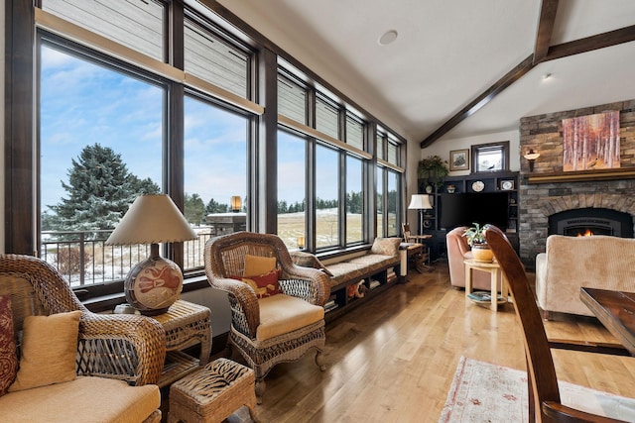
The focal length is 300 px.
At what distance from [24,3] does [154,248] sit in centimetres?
140

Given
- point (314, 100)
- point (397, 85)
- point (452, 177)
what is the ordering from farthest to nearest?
point (452, 177)
point (397, 85)
point (314, 100)

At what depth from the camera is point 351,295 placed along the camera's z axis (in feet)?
11.7

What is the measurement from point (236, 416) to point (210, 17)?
291 centimetres

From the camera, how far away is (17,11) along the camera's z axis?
149 cm

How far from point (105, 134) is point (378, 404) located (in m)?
2.44

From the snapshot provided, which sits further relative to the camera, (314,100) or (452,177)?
(452,177)

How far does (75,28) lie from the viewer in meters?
1.67

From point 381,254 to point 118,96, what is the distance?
3915mm

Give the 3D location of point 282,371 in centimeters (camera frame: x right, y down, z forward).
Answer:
(-25, 116, 216)

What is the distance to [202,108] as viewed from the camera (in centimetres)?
257

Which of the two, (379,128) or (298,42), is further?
(379,128)

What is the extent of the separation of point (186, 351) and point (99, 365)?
1.02 m

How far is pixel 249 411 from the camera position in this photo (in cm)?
162

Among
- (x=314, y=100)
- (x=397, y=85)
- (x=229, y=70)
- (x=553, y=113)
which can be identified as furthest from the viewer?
(x=553, y=113)

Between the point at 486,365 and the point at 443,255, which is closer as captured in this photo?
the point at 486,365

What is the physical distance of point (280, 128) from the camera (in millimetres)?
3352

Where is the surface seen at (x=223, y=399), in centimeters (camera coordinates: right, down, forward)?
(-43, 86, 136)

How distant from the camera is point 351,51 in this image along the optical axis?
3.60 meters

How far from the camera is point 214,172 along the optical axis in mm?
2686

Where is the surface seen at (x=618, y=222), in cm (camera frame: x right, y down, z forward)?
(552, 20, 547)

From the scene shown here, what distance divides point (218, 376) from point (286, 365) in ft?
3.01

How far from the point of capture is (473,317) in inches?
131
